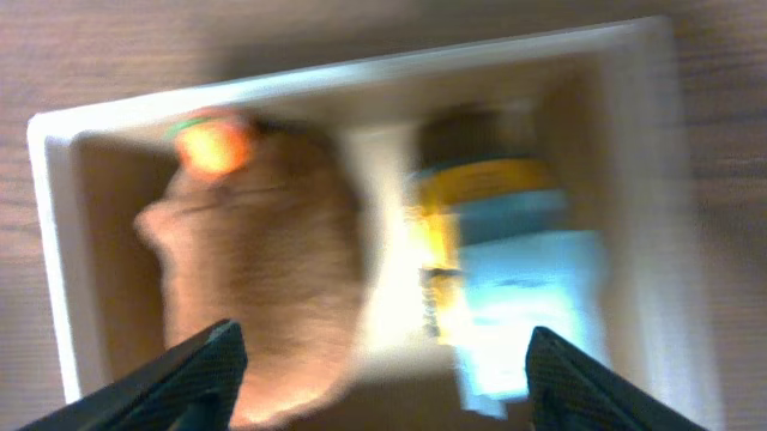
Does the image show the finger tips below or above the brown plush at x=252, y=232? below
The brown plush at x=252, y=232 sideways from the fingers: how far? 4.1 centimetres left
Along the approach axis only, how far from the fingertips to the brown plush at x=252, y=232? about 3.9 centimetres
